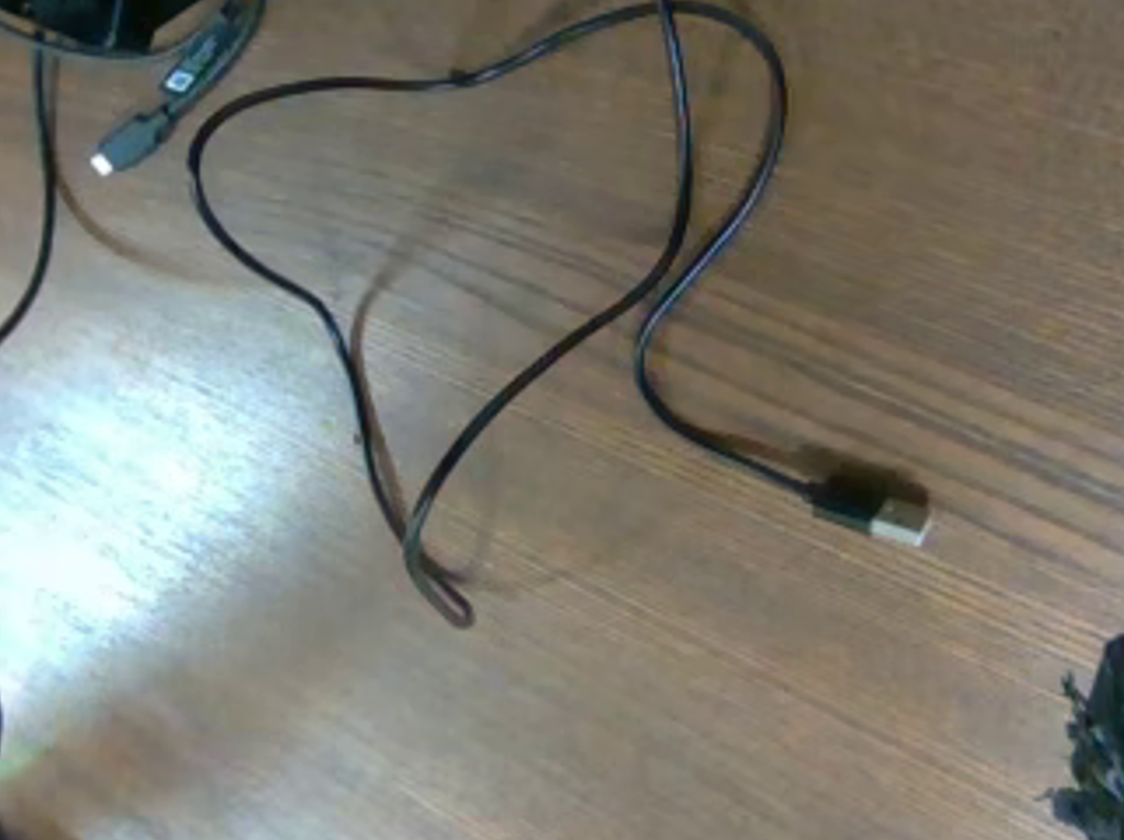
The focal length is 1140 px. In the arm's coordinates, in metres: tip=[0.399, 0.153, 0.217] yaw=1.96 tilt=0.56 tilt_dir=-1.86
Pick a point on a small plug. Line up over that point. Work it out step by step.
Small plug: pixel (877, 502)
Spot straight below the gripper: (930, 336)
Error right in the image ≈ -0.012 m
Error up in the image ≈ -0.045 m
Image right, in the arm's axes = (cos(yaw), sin(yaw)) = (cos(1.96), sin(1.96)) = (-0.379, 0.925)
Image up, in the arm's axes = (-sin(yaw), cos(yaw)) = (-0.925, -0.379)
Move = error right × image right + error up × image up = -0.012 × (-0.379, 0.925) + (-0.045) × (-0.925, -0.379) = (0.046, 0.006) m
Target = tip + move = (0.399, 0.153) + (0.046, 0.006) = (0.445, 0.159) m
Distance to move = √(0.046² + 0.006²) = 0.046 m
Lined up already (within 0.02 m)? 0.046 ≥ 0.02, so no
